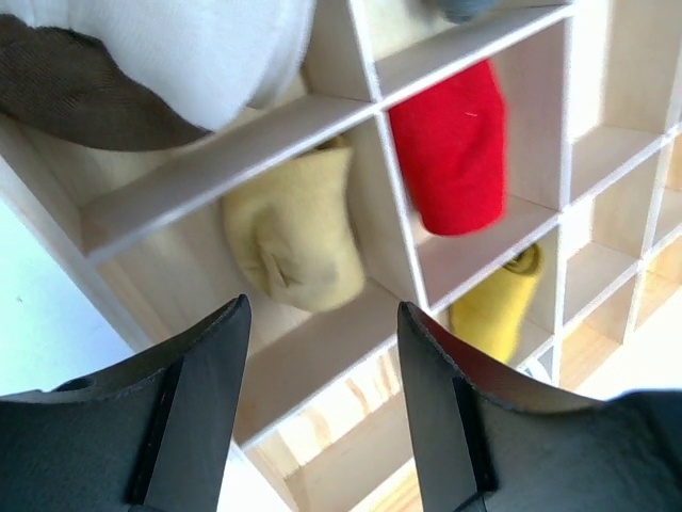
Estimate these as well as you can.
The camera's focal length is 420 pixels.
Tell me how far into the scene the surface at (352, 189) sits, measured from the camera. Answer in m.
0.195 m

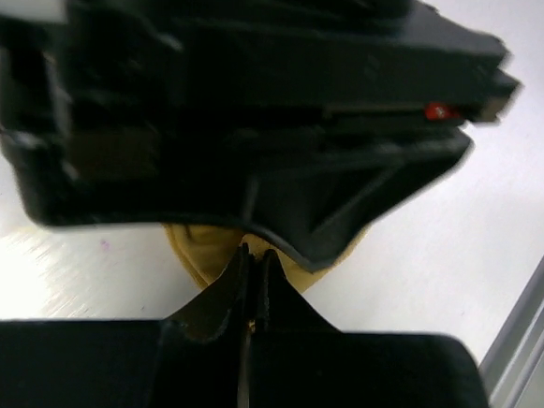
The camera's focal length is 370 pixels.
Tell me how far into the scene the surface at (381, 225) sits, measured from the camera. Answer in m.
0.193 m

